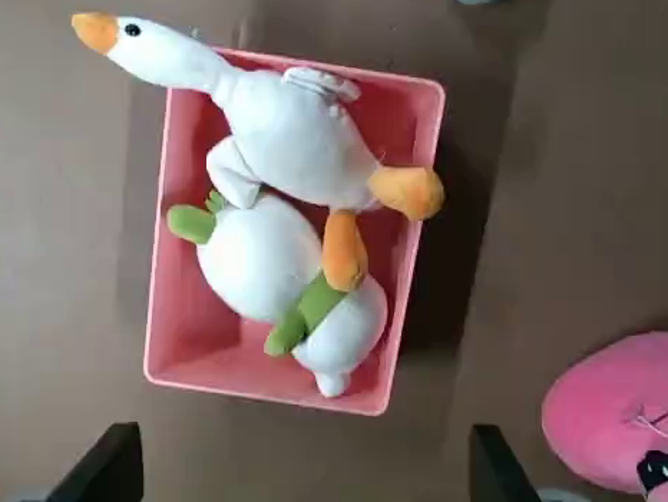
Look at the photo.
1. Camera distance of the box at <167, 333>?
Around 0.565 m.
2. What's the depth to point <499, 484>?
It's roughly 0.111 m from the lens.
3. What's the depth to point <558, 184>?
Estimated at 0.588 m.
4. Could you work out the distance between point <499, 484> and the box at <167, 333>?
I'd say 0.498 m.
